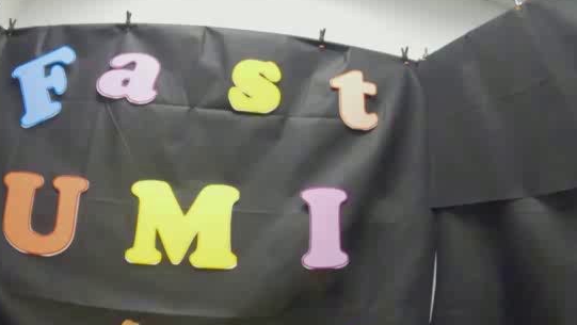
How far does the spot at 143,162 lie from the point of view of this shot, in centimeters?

109.5 cm.

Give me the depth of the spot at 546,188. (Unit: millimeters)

796 mm.

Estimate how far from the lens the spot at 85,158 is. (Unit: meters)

1.064 m.

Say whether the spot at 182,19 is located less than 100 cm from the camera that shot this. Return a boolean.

False

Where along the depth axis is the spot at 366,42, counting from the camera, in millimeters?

1565 mm.

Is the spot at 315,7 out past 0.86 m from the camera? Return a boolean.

True

